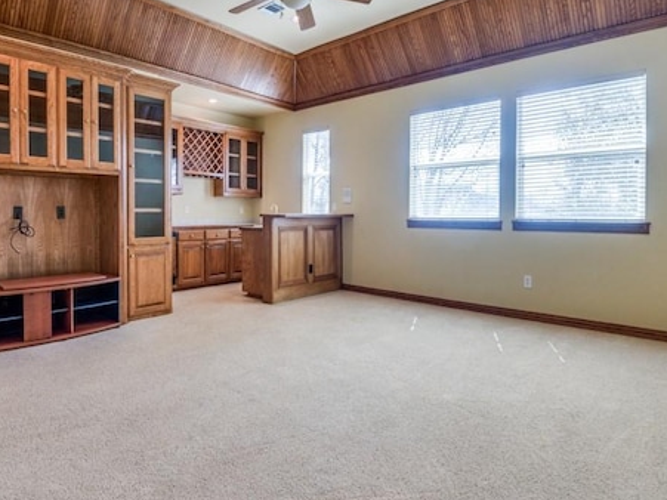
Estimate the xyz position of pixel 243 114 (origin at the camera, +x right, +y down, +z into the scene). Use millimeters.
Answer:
(-1549, -2312, 7437)

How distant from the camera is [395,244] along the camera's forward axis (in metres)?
6.07

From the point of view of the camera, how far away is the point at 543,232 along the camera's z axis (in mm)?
4905

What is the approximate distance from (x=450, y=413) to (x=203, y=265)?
15.9 feet

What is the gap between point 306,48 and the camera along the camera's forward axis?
6094mm

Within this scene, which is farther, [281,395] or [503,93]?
[503,93]

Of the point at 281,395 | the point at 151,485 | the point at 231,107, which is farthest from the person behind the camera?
the point at 231,107

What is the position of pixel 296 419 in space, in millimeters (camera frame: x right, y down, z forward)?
(-216, 945, 2571)

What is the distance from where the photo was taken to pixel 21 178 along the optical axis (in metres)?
4.12

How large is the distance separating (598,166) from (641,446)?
298cm

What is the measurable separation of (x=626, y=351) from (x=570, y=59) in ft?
9.29

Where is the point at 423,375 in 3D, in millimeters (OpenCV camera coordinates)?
(634, 886, 3326)

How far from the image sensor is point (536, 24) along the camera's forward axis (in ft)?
15.1

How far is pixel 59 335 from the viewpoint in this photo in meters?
4.00

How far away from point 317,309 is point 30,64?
377cm

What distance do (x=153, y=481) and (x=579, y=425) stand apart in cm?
221

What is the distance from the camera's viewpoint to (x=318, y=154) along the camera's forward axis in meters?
6.96

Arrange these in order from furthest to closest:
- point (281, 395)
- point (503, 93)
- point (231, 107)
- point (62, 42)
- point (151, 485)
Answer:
point (231, 107), point (503, 93), point (62, 42), point (281, 395), point (151, 485)

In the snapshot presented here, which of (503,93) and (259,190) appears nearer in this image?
(503,93)

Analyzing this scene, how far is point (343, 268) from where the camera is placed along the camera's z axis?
668 cm

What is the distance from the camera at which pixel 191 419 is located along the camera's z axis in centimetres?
252

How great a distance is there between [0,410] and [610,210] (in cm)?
519

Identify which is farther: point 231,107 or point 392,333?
point 231,107
